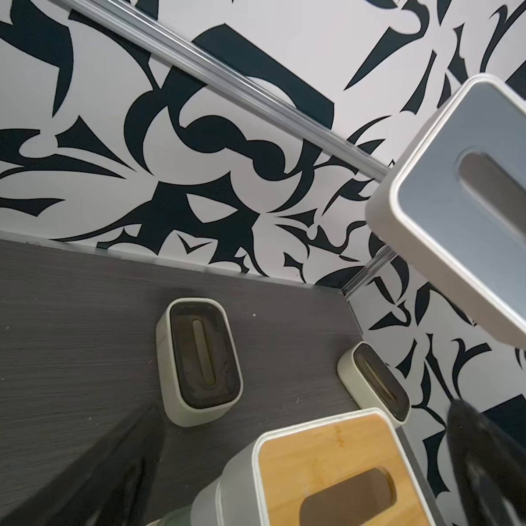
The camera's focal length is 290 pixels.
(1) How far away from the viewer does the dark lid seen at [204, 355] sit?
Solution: 0.515m
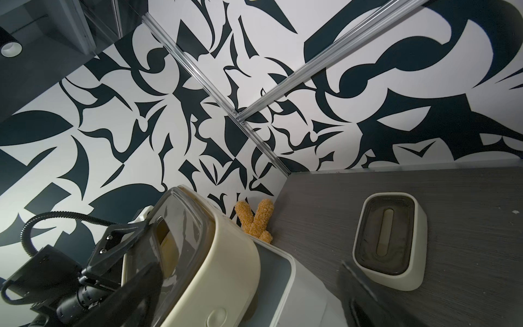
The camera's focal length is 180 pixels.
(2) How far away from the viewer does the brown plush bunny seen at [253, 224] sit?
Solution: 0.810m
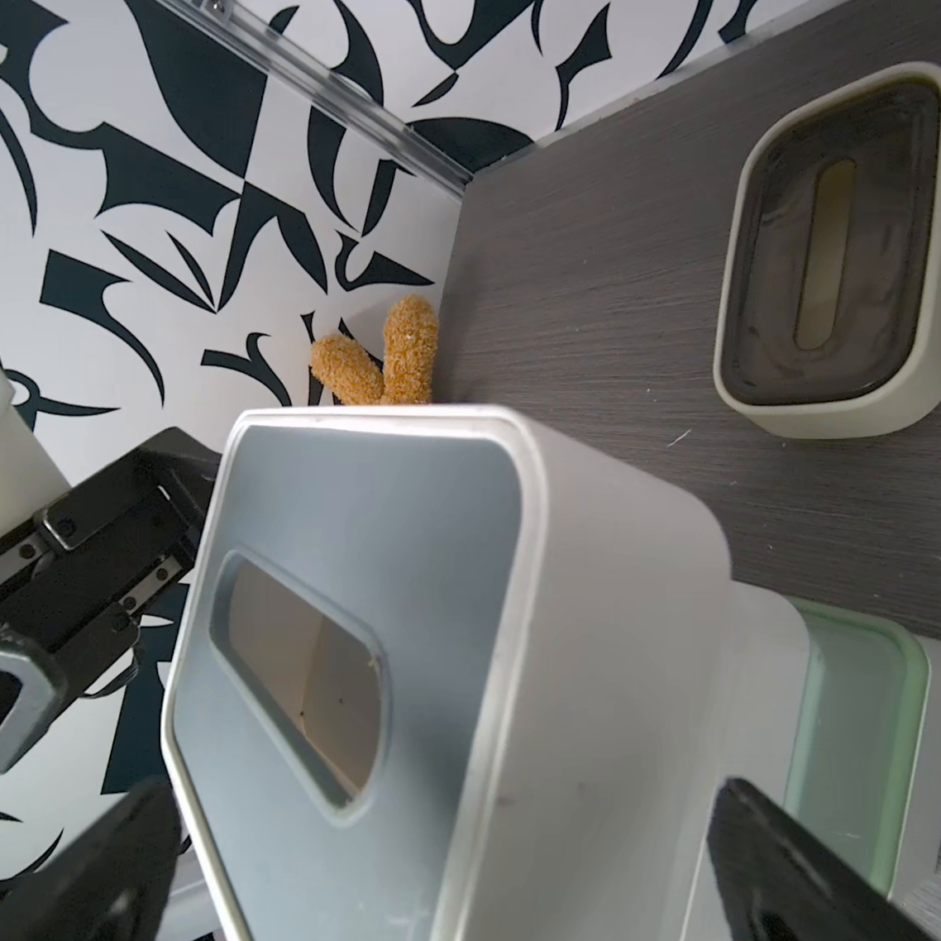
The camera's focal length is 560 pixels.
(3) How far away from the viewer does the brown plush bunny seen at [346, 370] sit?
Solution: 0.749m
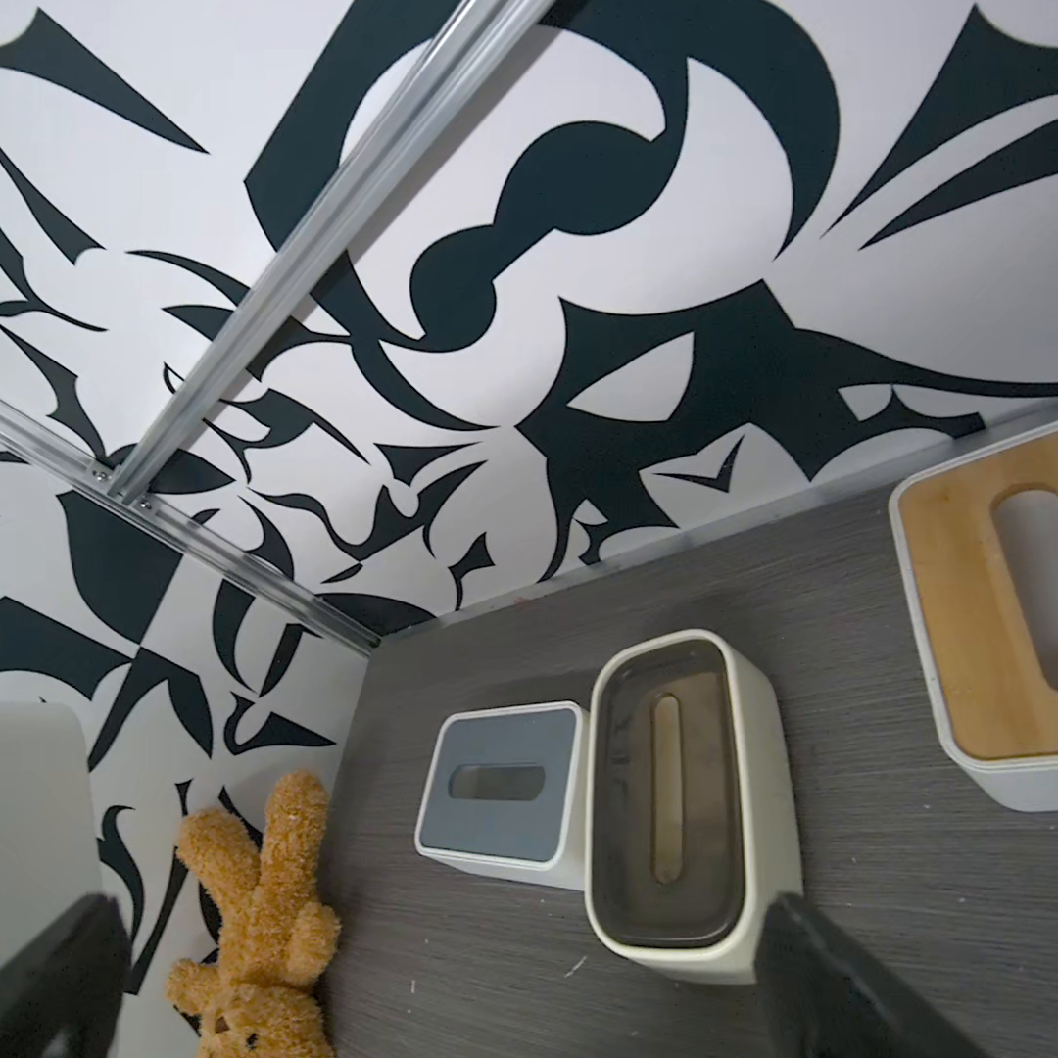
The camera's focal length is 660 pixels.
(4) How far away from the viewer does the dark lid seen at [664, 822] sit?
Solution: 0.424m
